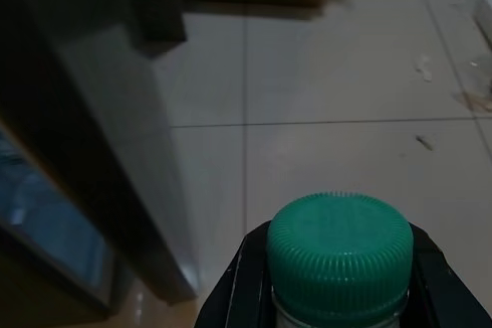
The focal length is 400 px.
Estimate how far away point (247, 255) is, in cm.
8.1
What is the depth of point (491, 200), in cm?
80.1
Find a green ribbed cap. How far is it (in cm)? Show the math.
Location: (340, 248)
Edge pixels: (268, 261), (411, 261)
Apparent size = 411 - 268 = 143 px
Physical size ≈ 2.5 cm
Depth = focal length · physical size / apparent size = 400 · 2.5 / 143 = 7.0 cm
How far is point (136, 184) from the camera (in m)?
0.332
